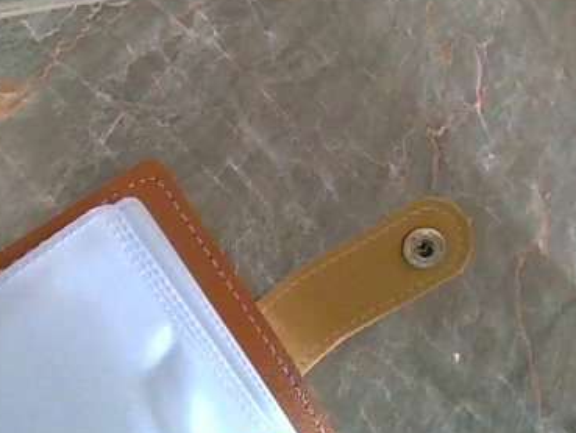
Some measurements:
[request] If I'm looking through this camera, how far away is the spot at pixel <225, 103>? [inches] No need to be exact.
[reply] 6 in
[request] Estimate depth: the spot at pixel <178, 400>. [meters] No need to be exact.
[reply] 0.12 m
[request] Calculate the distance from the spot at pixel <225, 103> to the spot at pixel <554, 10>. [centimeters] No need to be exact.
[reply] 30 cm
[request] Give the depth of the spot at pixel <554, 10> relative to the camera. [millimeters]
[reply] 387 mm
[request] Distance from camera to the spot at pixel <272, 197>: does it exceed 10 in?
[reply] nope
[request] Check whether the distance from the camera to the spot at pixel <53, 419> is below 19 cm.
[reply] yep
